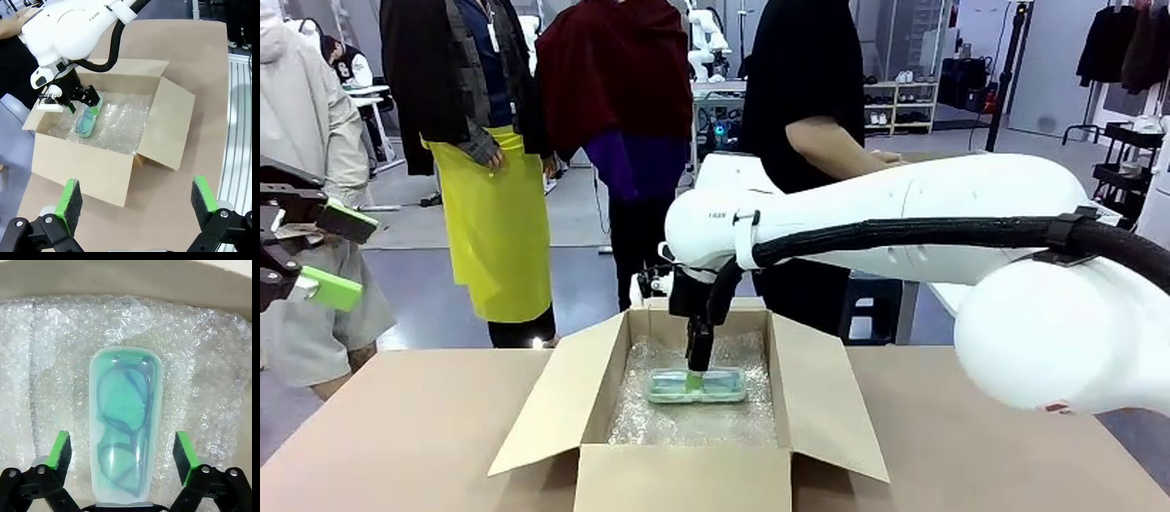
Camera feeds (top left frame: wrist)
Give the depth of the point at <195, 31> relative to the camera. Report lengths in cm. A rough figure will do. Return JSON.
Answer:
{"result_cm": 78}
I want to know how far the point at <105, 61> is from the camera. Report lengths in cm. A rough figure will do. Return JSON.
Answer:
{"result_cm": 74}
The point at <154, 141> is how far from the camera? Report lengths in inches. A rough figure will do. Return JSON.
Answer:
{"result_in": 19}
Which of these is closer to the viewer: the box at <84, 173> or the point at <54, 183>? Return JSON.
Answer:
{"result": "box at <84, 173>"}
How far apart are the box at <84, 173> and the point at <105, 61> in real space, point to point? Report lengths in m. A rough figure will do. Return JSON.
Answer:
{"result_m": 0.44}
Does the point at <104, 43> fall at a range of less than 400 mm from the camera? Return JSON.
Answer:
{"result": false}
